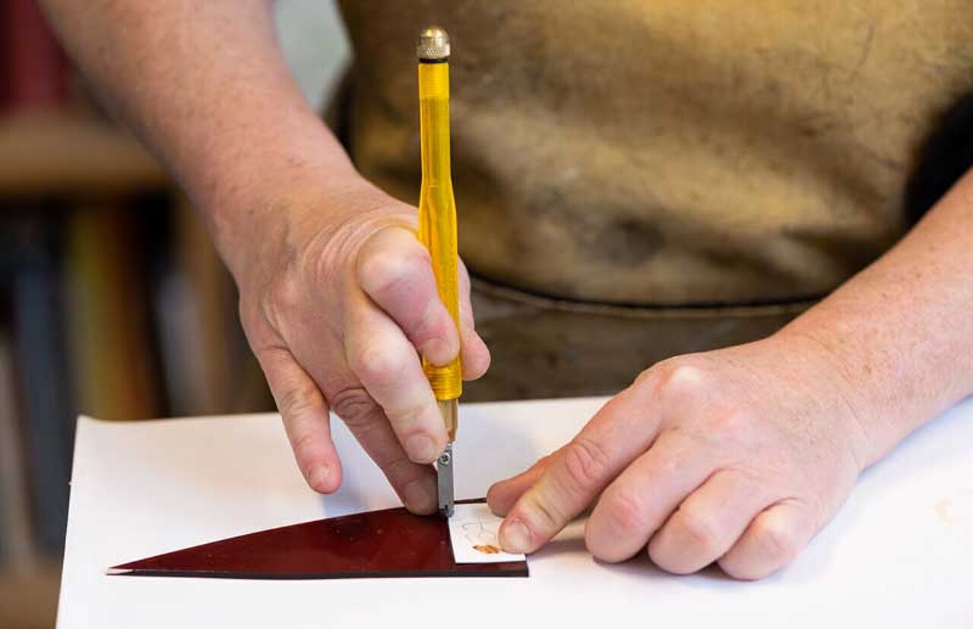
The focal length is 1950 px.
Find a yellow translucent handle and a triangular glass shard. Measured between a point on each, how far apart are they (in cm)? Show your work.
Yellow translucent handle: at (438, 213), depth: about 69.2 cm
Triangular glass shard: at (327, 550), depth: about 72.2 cm
Difference in the image plane: about 13.0 cm
Depth difference = 72.2 - 69.2 = 3.0 cm
Total distance = sqrt(difference in the image plane^2 + depth difference^2) = sqrt(13.0^2 + 3.0^2) = 13.3 cm
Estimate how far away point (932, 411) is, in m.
0.798
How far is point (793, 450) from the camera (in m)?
0.727
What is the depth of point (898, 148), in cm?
89.9
